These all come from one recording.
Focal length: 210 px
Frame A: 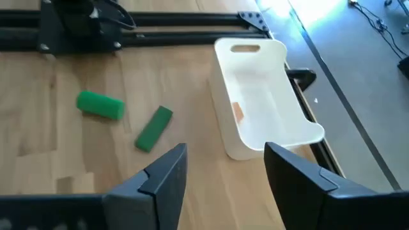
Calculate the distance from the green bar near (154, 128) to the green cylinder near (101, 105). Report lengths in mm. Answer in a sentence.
The 3D distance between the green bar near (154, 128) and the green cylinder near (101, 105) comes to 85 millimetres.
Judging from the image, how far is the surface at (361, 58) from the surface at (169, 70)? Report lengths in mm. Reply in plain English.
Straight-line distance, the surface at (361, 58) to the surface at (169, 70): 2484 millimetres.
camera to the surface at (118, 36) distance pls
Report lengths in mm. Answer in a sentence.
From the lens, the surface at (118, 36) is about 364 millimetres away.
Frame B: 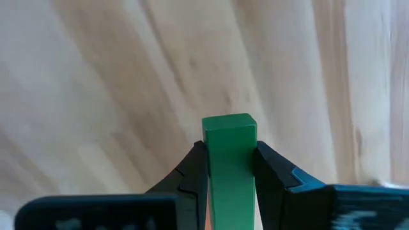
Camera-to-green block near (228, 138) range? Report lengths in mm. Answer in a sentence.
The estimated depth of the green block near (228, 138) from the camera is 90 millimetres.
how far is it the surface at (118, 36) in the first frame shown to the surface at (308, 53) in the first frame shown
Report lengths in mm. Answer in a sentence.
The direct distance between the surface at (118, 36) in the first frame shown and the surface at (308, 53) in the first frame shown works out to 2044 millimetres.
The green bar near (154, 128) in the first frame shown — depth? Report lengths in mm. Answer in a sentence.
The distance between the lens and the green bar near (154, 128) in the first frame shown is 321 millimetres.
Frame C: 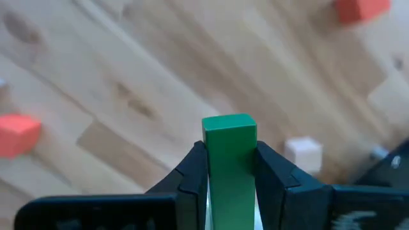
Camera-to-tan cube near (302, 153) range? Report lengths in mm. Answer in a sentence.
In this image, the depth of the tan cube near (302, 153) is roughly 227 millimetres.
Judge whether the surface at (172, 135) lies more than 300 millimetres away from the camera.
no
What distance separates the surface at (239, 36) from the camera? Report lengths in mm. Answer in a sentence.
Relative to the camera, the surface at (239, 36) sits at a depth of 217 millimetres.
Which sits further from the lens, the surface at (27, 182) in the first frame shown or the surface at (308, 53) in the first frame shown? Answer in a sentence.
Of the two, the surface at (308, 53) in the first frame shown and the surface at (27, 182) in the first frame shown, the farther is the surface at (308, 53) in the first frame shown.
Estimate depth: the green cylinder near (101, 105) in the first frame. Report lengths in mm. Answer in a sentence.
Relative to the camera, the green cylinder near (101, 105) in the first frame sits at a depth of 306 millimetres.
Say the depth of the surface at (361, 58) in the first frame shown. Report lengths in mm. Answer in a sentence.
As far as I can tell, the surface at (361, 58) in the first frame shown is 2153 millimetres from the camera.
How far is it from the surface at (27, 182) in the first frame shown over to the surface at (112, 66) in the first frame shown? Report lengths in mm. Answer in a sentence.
The 3D distance between the surface at (27, 182) in the first frame shown and the surface at (112, 66) in the first frame shown comes to 210 millimetres.
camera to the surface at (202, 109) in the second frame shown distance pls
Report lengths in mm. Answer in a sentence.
From the lens, the surface at (202, 109) in the second frame shown is about 150 millimetres away.
